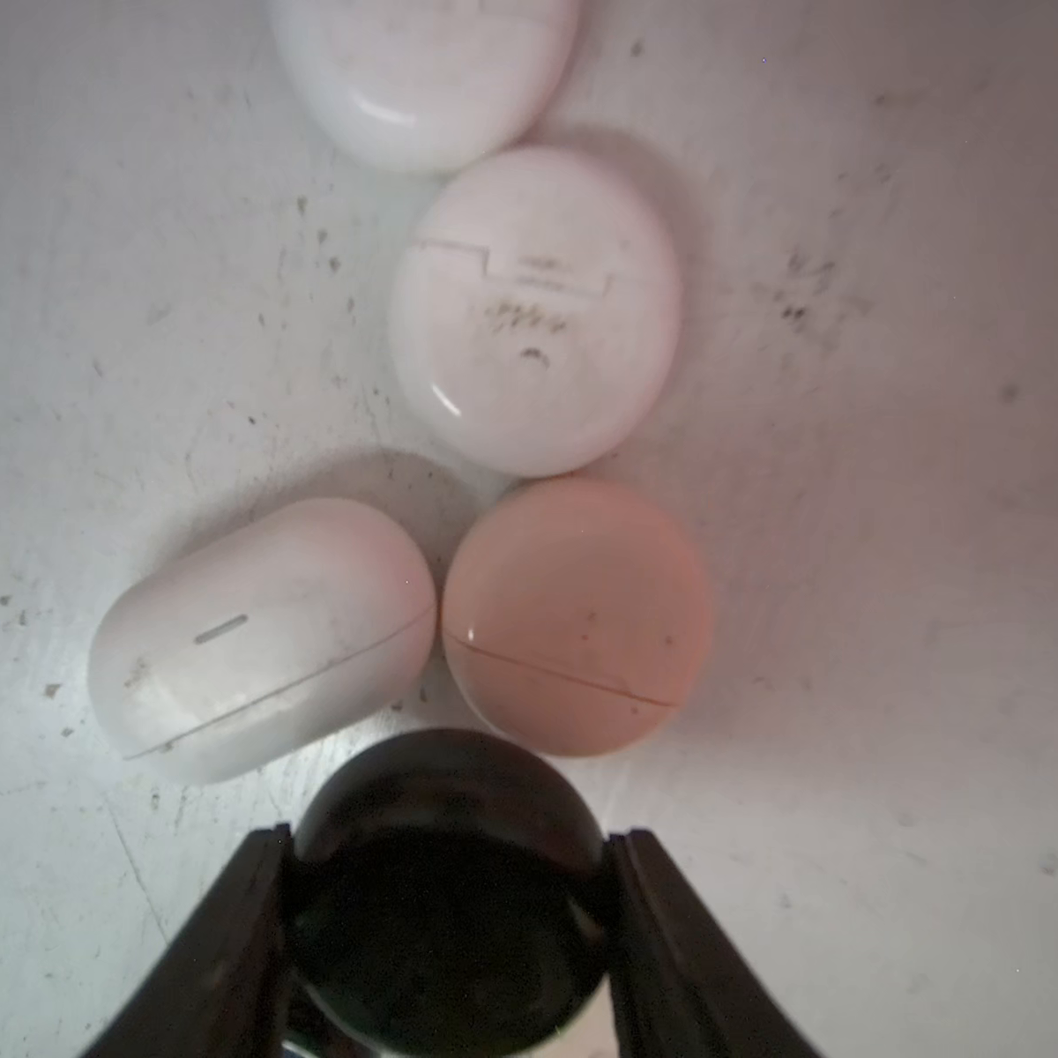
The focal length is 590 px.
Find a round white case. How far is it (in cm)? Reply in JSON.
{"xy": [535, 310], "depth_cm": 9.3}
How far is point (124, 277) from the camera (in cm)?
11.2
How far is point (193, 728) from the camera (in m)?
0.10
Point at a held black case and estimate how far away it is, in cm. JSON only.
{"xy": [450, 926], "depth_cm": 7.5}
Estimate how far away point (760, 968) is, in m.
0.14
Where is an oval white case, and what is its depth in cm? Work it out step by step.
Location: (261, 641)
Opposite edges: (96, 718), (426, 564)
Size in the image = sqrt((426 - 96)**2 + (718 - 564)**2) = 364 px
Physical size ~ 6.4 cm
Distance from the camera = focal length * physical size / size in the image = 590 * 6.4 / 364 = 10.4 cm
